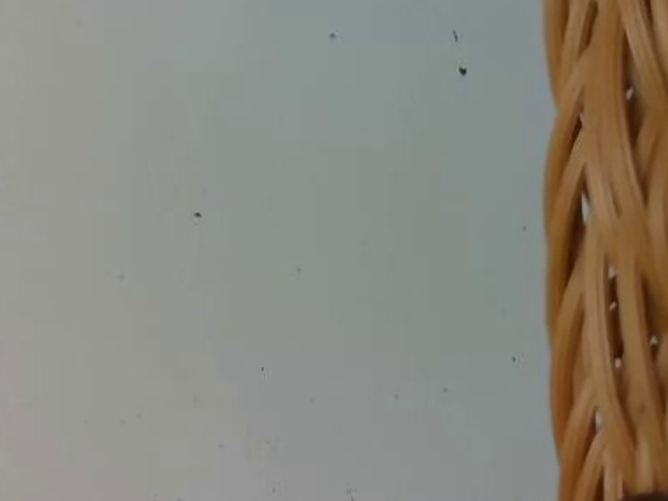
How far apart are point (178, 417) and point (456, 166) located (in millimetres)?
102

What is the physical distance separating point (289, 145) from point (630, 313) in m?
0.173

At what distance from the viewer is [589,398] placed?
13.2 centimetres

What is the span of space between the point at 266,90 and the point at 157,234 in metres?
0.048

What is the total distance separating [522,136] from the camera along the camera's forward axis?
1.006 feet

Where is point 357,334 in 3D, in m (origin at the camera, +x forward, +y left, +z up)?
(0.287, -0.006, -0.023)

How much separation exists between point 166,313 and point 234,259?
2.3 centimetres

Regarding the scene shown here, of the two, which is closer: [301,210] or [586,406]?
[586,406]

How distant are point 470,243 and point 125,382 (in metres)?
0.101

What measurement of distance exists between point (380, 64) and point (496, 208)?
5.2 centimetres

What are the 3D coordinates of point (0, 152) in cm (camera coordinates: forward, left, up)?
(26.3, 8.1, 2.4)

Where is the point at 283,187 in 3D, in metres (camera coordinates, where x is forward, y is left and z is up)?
(0.285, 0.013, 0.017)

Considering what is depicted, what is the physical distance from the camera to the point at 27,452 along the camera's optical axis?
0.259m

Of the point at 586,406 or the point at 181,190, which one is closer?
the point at 586,406

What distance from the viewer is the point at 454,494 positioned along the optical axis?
0.294 meters

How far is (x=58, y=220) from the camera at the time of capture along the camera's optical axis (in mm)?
267

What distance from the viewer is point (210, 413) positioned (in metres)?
0.278

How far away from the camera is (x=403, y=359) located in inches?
11.45

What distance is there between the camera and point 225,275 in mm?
282

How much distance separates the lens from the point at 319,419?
28.4 cm
